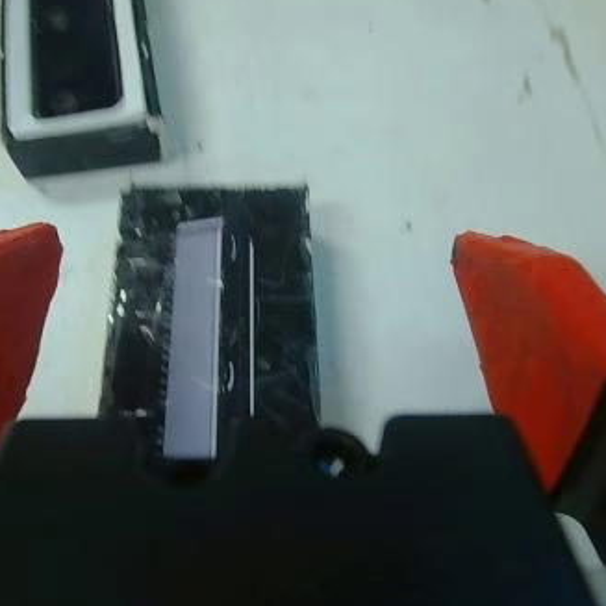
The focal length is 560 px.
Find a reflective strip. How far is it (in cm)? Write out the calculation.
Location: (193, 332)
Edge pixels: (170, 337), (218, 339)
Apparent size = √((218 - 170)² + (339 - 337)²) = 48 px
True size ≈ 1.2 cm
Distance = focal length × true size / apparent size = 560 × 1.2 / 48 = 14.0 cm
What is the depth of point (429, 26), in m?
0.217
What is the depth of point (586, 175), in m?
0.190
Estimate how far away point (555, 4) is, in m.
0.221
